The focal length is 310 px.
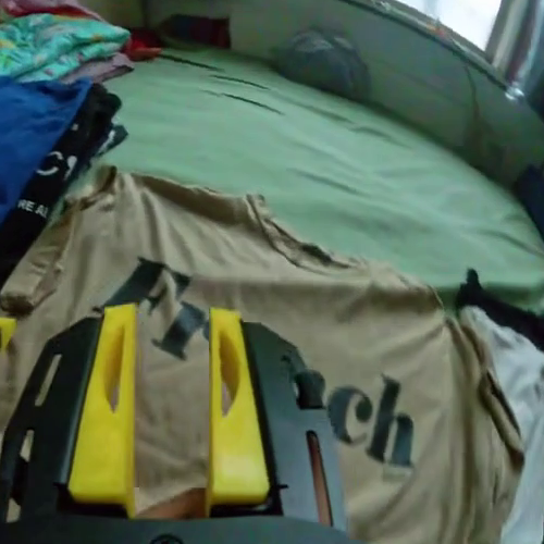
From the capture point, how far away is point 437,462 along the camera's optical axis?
32.0cm

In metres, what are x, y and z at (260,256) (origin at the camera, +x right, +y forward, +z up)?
(-0.016, 0.450, 0.023)

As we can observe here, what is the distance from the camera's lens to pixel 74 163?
37.7 cm

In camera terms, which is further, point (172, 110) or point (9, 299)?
point (172, 110)

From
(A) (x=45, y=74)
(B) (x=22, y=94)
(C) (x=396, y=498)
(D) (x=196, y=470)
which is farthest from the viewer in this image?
(A) (x=45, y=74)

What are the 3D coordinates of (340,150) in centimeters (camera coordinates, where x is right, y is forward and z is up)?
(20.1, 84.2, 33.5)

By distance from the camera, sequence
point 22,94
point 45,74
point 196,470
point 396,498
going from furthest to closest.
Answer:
1. point 45,74
2. point 22,94
3. point 396,498
4. point 196,470

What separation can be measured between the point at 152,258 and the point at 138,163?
237mm

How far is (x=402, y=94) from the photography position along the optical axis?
147.0 cm

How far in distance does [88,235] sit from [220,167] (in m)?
0.295

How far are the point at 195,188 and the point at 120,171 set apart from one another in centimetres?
14.8

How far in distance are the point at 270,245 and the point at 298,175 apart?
0.241m

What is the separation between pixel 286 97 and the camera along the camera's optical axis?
3.580 ft

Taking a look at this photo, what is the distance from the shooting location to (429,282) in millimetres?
518

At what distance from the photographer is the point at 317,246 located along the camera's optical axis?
1.666 ft

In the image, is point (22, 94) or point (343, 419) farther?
point (22, 94)

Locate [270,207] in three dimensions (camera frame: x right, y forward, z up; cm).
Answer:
(0.0, 53.5, 11.2)

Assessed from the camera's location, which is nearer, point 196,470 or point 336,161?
point 196,470

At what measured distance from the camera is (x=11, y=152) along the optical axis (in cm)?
31.1

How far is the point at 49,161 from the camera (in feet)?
1.125

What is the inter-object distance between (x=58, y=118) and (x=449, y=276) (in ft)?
2.469

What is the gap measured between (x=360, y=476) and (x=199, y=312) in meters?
0.269

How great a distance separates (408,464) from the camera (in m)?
0.312
